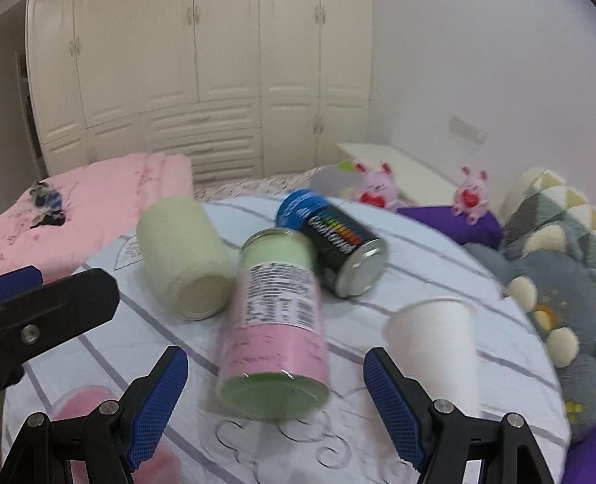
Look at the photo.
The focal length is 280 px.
ok so the pale green cup at pixel <184, 258> and the white paper cup at pixel <434, 345>, which one is further away from the camera in this shot

the pale green cup

I need to know which of the pink-and-green jar at pixel <275, 331> and the blue-black can at pixel <334, 244> is farther from the camera.

the blue-black can

Is pixel <97, 150> less than 40 inches out from the lens? (Y/N)

N

Pixel <239, 40> — depth? Say it as you would aloud.

fifty-five inches

Compute the depth of pixel <299, 385> in camera coordinates. Say it as you would aloud.

five inches

How much is the distance from the blue-black can at pixel <334, 244> to the pink-and-green jar at pixel <275, 331>? Say it as you would aloud.

four inches

When you look at this photo, can you tell me which of the two, pixel <108, 190> or pixel <341, 154>, is positioned farther away from the camera that took it?

pixel <341, 154>

Length of the straight line joining pixel <108, 190> and the pale green cup at pixel <184, 258>? Say it as you would aloud.

thirty-seven inches

